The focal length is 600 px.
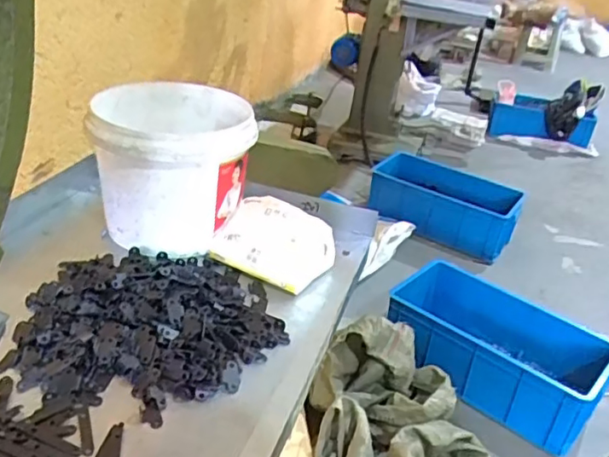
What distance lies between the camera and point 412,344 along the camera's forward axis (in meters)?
1.518

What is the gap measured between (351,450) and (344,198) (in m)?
1.336

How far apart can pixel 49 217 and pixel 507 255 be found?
2.112 meters

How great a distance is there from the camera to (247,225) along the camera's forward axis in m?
0.688

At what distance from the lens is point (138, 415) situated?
19.24 inches

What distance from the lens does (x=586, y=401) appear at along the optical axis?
1492 millimetres

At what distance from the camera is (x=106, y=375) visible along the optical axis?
519 millimetres

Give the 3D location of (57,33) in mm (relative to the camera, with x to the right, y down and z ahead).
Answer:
(-644, -508, 1572)

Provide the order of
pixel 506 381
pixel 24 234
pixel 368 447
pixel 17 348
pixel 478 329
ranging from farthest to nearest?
pixel 478 329, pixel 506 381, pixel 368 447, pixel 24 234, pixel 17 348

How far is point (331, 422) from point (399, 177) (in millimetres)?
1404

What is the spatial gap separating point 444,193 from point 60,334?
2156 mm

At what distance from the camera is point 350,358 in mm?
1530

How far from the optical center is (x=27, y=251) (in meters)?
0.665

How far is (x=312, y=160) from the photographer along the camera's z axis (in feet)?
6.179

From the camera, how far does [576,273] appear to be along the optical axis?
8.234 ft

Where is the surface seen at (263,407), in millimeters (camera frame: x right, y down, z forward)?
(-34, 149, 501)

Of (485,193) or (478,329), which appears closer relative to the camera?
(478,329)

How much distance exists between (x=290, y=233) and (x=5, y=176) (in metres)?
0.388

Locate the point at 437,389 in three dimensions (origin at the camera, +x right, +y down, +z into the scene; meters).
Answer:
(0.327, 0.396, 1.487)

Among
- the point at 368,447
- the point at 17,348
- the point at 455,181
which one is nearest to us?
the point at 17,348

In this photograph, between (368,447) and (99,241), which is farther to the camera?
(368,447)

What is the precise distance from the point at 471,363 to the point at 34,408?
1.350 meters
